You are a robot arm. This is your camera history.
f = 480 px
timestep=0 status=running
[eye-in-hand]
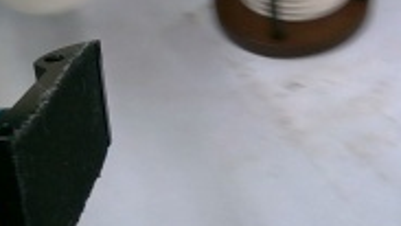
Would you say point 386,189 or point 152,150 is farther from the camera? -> point 152,150
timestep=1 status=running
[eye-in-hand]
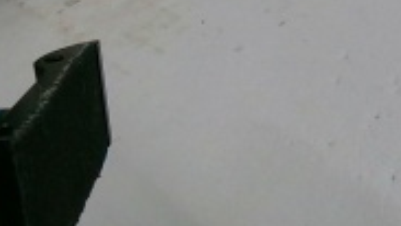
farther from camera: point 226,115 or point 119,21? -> point 119,21
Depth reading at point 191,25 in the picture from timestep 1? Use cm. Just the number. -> 26.8
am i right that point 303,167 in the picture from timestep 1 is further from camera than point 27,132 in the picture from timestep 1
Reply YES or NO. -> YES
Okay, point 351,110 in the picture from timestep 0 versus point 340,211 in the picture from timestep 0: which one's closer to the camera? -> point 340,211 in the picture from timestep 0
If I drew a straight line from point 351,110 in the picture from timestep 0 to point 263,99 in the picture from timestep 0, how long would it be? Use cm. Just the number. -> 4.9
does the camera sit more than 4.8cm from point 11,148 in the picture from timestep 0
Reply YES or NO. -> YES
